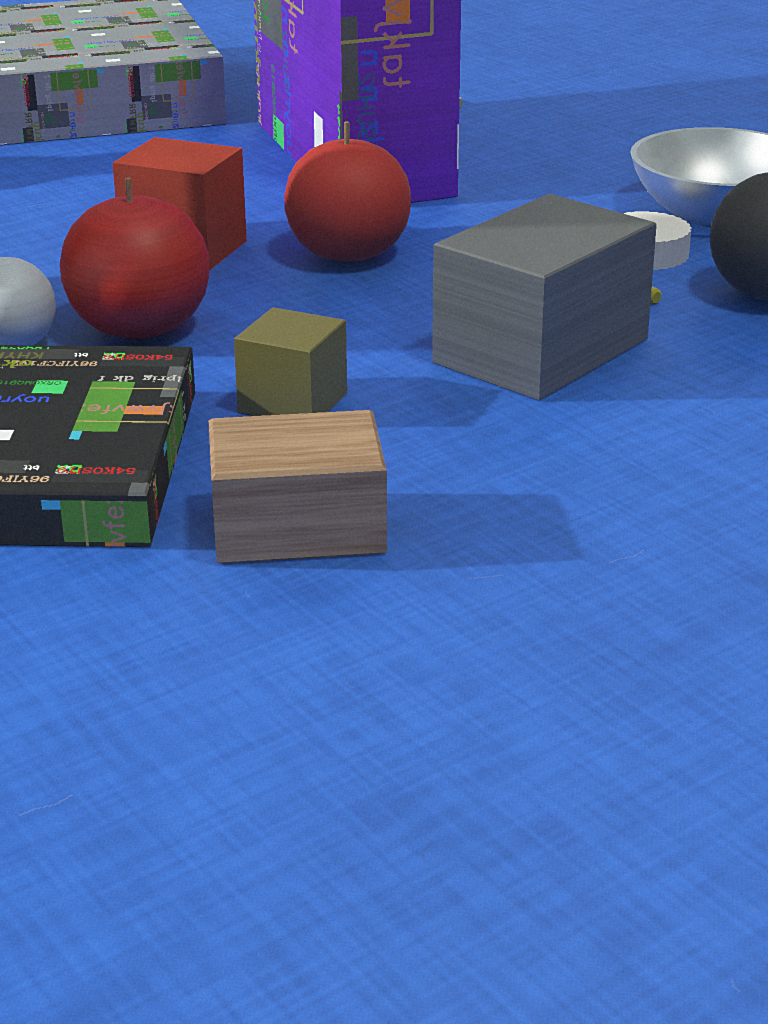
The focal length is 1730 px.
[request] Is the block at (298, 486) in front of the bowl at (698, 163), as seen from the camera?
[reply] Yes.
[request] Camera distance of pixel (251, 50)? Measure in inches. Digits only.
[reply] 45.0
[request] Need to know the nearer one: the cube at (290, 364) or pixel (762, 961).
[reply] pixel (762, 961)
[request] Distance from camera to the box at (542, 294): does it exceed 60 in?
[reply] No.
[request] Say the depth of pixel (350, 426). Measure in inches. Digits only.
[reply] 23.4
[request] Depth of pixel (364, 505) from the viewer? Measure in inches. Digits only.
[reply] 22.7
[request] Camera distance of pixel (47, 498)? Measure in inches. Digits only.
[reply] 23.0
